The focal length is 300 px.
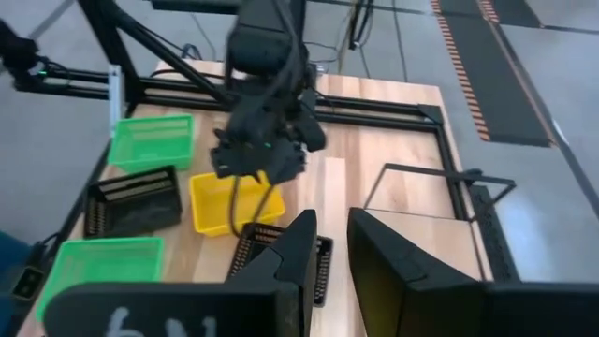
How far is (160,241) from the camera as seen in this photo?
489 millimetres

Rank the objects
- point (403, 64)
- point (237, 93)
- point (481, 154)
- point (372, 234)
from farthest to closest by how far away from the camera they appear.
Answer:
point (403, 64), point (481, 154), point (237, 93), point (372, 234)

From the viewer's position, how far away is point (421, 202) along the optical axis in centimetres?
63.3

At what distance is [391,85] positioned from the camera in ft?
2.761

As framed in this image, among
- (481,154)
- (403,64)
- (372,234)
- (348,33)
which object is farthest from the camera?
(403,64)

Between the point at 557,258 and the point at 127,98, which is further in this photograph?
the point at 557,258

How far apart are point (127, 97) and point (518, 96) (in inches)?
99.05

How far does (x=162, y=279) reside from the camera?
511 mm

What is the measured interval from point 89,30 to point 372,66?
6.995 ft

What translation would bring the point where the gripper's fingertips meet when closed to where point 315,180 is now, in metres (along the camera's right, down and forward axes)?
(0.015, 0.004, 0.540)

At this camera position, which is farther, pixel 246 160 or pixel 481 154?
pixel 481 154

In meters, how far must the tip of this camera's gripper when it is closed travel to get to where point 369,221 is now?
0.019

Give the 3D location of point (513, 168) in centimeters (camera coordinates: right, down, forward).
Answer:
(124.8, -0.3, 179.8)

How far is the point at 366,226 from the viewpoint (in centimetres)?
8.8

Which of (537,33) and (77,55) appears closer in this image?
(77,55)

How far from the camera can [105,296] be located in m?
0.034

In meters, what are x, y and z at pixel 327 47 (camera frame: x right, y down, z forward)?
(0.176, -0.929, 2.307)

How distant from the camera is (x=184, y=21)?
2.308 metres

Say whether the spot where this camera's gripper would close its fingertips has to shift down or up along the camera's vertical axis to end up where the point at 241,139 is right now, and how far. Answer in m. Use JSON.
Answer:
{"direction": "up", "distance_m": 0.053}

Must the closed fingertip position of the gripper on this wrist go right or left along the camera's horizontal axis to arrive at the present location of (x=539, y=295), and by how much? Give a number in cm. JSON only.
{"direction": "right", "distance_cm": 1.7}

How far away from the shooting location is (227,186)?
610 millimetres

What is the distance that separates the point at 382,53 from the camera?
2.375 m

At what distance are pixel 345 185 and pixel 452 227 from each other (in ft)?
0.712

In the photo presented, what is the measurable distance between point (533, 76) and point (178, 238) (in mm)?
2876

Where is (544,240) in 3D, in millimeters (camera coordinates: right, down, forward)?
(1228, 361, 1538)

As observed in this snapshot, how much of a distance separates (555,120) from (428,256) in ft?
8.786

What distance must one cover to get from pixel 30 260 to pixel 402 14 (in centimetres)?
309.1
